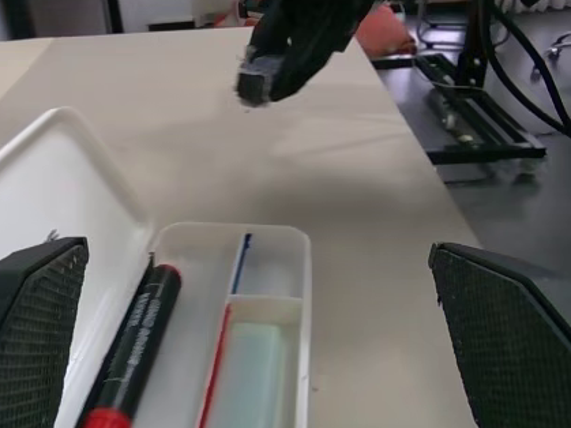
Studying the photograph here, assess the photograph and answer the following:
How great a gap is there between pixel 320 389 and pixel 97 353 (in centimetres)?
9.9

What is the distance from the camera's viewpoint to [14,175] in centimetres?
21.4

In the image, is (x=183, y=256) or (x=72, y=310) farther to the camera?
(x=183, y=256)

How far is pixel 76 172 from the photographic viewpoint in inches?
9.91

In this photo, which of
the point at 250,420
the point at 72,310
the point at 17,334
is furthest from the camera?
the point at 250,420

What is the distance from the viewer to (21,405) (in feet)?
0.22

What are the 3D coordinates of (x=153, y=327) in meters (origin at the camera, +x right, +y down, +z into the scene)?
(-0.060, 0.052, 0.240)

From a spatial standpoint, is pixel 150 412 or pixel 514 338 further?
pixel 150 412

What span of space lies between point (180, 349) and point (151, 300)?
0.090ft

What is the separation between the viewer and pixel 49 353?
0.256 ft

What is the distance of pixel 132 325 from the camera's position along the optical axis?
0.777 feet

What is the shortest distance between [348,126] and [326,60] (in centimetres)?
15.4

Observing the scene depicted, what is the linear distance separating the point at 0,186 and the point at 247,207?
0.575ft

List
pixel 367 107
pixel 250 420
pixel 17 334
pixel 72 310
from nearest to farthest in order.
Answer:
pixel 17 334
pixel 72 310
pixel 250 420
pixel 367 107

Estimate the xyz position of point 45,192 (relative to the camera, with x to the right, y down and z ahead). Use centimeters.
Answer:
(-10.6, -0.9, 22.7)

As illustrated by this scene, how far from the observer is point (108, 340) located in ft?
0.77

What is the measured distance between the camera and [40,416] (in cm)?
7.3

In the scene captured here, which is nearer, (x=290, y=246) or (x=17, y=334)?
(x=17, y=334)

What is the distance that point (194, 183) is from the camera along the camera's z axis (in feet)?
1.25

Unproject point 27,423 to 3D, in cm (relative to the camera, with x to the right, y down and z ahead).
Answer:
(-3.5, 2.8, 6.8)

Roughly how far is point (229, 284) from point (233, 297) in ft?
0.08

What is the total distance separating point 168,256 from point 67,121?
0.09m

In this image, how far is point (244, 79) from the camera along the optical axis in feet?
1.01
